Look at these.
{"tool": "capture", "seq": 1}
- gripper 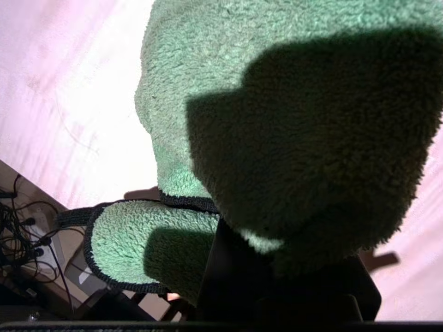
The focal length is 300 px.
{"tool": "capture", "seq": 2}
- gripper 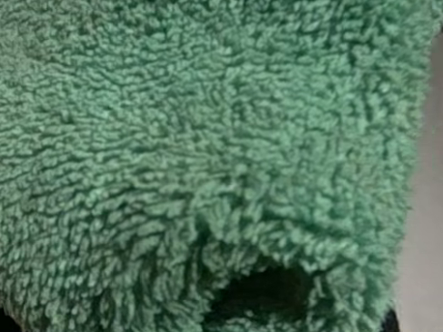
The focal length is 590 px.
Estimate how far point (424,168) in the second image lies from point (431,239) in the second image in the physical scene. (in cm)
3.7
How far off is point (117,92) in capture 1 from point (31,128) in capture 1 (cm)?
8.6
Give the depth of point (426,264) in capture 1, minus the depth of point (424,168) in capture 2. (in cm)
-7.0
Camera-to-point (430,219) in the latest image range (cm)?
25.7
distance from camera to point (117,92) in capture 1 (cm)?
23.8
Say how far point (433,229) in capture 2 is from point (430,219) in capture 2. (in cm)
0.5
